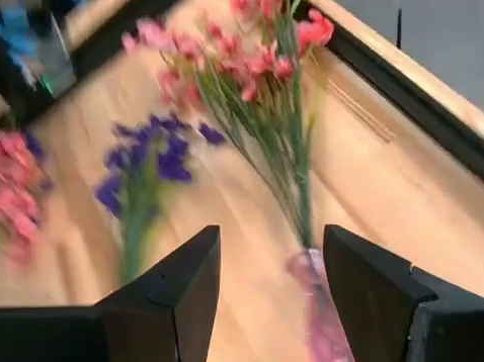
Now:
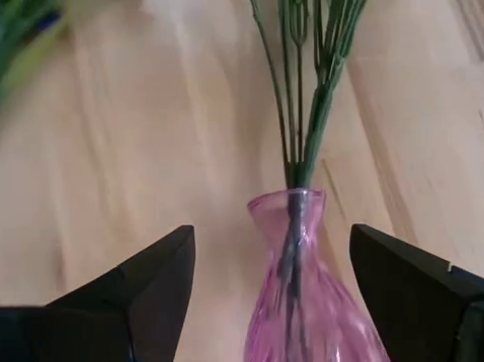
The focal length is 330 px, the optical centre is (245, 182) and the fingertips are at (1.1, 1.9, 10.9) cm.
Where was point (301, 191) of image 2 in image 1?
[312, 250]
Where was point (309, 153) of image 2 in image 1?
[307, 224]
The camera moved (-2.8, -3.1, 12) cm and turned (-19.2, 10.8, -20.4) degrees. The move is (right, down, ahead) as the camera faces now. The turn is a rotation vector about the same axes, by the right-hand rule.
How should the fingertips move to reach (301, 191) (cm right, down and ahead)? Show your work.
Match in image 1: (312, 250)
Lens distortion: small
Corrected for the turn = (312, 250) rotated by (19.2, -10.8, 20.4) degrees = (241, 148)
Disparity in x = 241 - 301 = -60 px
Pixels from centre = 241 - 245 = -4 px
Depth = (focal length × move right - pixels from centre × move ahead) / disparity = (330 × (-2.8) - (-4) × 12) / (-60) = (-924 - (-48)) / (-60) = -876 / (-60) = 14.6 cm
Right of the camera = (x - centre x) × depth / focal length = (301 - 245) × 14.6 / 330 = 2.5 cm
Down from the camera = (y - centre y) × depth / focal length = (191 - 182) × 14.6 / 330 = 0.4 cm
Offset = (right, down, depth) - fingertips = (2.5, 0.4, 14.6) - (1.1, 1.9, 10.9) = (1.4, -1.5, 3.7) cm
Between the fingers? no
